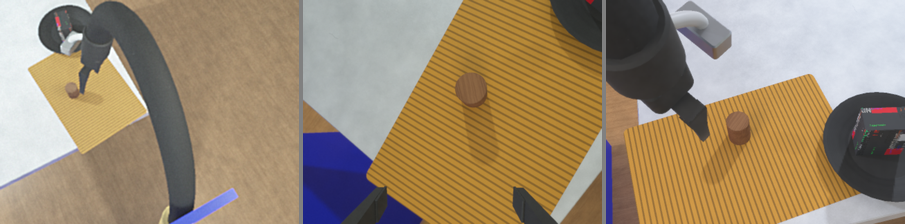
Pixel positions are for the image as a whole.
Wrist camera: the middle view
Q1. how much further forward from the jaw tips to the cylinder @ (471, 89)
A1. 12.5 centimeters.

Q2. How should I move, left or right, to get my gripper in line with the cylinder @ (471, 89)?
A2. Right.

